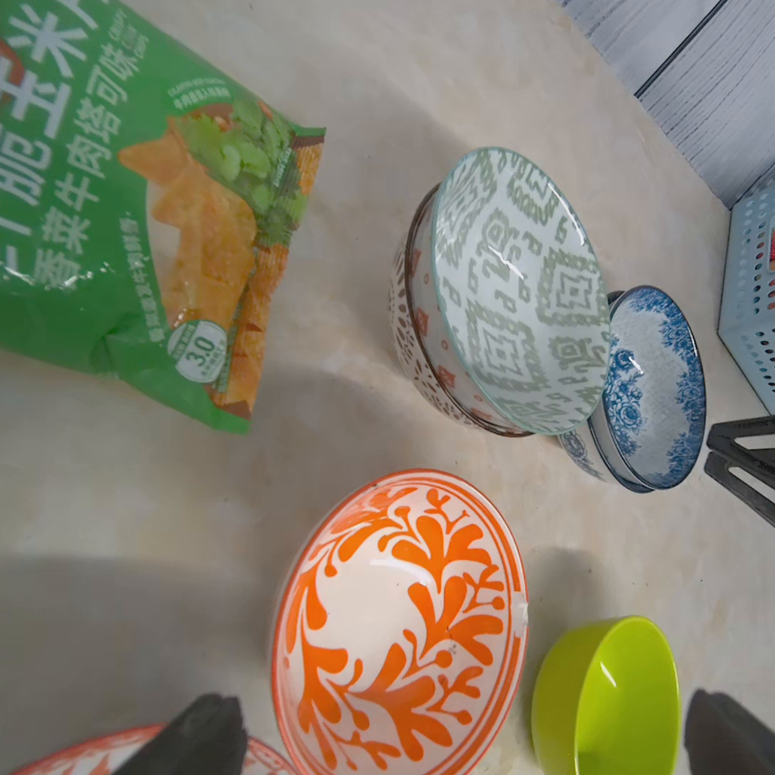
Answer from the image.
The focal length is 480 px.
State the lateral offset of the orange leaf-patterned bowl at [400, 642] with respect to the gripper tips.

0.021 meters left

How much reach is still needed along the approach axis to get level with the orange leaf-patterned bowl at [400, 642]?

0.092 meters

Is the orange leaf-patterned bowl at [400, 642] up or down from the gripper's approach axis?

down

